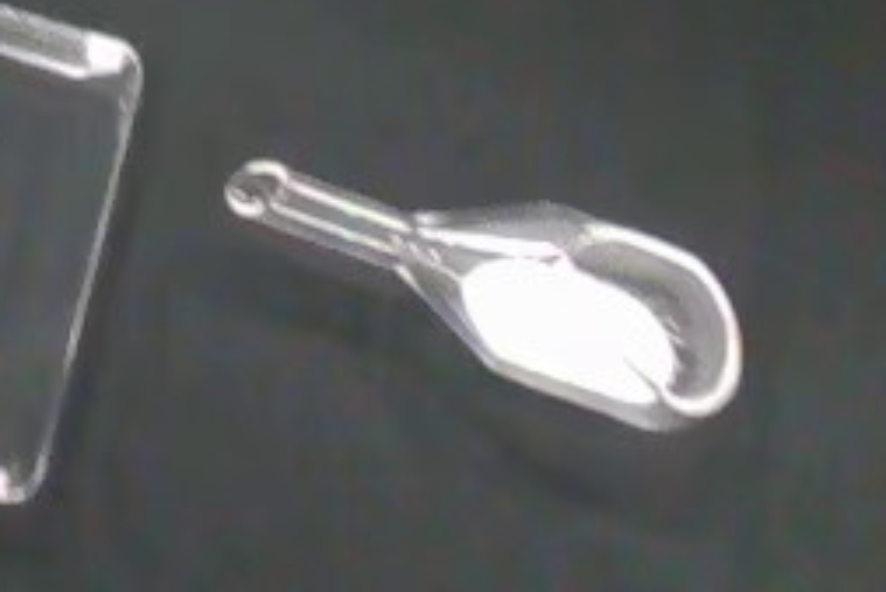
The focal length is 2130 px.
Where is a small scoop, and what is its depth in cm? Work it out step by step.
Position in the image: (611, 320)
Opposite edges: (231, 178), (739, 369)
Apparent size = sqrt((739 - 231)^2 + (369 - 178)^2) = 543 px
Real size ≈ 10.7 cm
Distance = focal length * real size / apparent size = 2130 * 10.7 / 543 = 42.0 cm
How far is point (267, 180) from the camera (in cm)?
42.2
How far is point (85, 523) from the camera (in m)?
0.380
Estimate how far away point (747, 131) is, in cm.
46.5
